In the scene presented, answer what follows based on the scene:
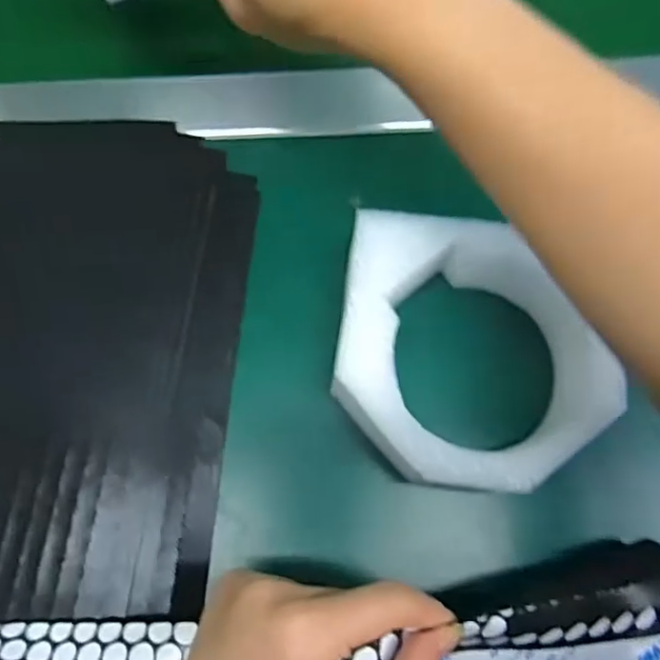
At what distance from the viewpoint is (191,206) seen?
30.4 cm

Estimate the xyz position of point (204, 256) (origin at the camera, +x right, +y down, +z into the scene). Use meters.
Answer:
(-0.065, -0.036, 0.292)

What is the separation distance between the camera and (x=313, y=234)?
0.309 m

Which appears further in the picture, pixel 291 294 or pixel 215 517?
pixel 291 294

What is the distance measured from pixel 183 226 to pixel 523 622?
0.784 ft

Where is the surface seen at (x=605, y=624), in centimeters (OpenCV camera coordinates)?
(10.6, 11.4, 22.0)

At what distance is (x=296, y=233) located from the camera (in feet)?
1.007

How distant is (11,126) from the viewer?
309 millimetres

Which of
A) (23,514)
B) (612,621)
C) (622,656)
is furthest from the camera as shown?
(23,514)

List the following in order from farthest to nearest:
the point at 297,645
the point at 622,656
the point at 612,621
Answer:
the point at 622,656 > the point at 612,621 > the point at 297,645

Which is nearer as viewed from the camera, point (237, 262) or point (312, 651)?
point (312, 651)

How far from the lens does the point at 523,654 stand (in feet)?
0.765

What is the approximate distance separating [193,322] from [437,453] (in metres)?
0.131

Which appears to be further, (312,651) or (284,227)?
(284,227)

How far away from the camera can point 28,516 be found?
27.7 centimetres

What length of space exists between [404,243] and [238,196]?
0.314 feet

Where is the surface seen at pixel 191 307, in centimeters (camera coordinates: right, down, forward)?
(-6.9, -1.1, 28.1)

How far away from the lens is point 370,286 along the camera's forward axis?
0.851 ft

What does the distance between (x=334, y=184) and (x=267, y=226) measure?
0.144 feet

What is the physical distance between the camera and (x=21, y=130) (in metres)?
0.310

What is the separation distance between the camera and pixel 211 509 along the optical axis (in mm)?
257

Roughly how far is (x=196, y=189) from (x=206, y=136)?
3.4 centimetres

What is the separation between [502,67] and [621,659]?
0.243 metres
